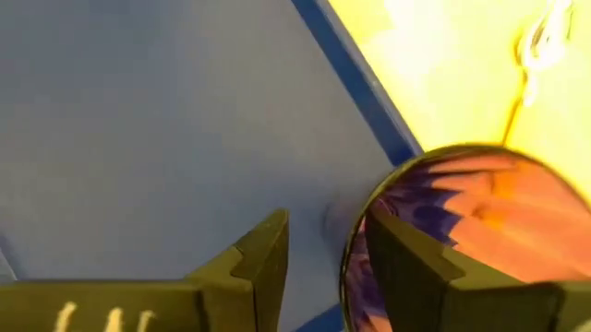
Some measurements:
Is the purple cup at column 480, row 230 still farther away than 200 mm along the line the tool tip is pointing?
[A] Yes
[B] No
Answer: B
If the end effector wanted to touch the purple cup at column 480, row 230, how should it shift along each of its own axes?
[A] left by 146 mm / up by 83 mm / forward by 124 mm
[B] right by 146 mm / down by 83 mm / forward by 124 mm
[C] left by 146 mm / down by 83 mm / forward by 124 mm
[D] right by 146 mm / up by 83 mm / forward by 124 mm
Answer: B
